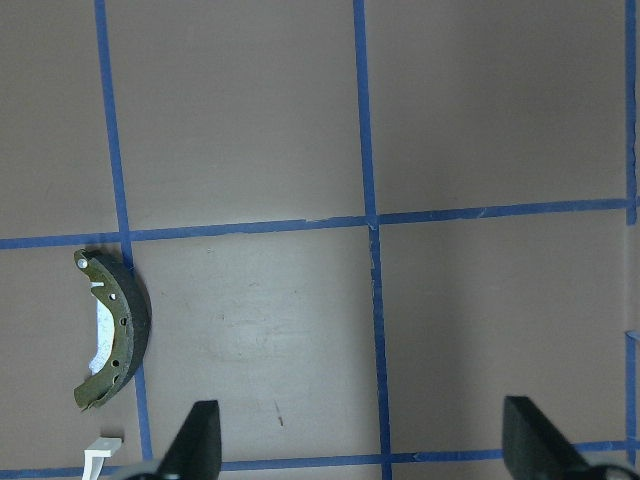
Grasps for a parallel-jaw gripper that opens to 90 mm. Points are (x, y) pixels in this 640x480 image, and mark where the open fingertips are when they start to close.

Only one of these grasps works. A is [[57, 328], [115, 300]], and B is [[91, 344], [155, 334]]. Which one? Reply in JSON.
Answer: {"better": "B", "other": "finger_hits_object"}

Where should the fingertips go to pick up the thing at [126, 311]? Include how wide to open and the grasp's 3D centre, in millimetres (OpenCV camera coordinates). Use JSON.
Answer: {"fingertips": [[91, 326], [157, 331]], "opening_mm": 67, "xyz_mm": [-202, 87, 462]}

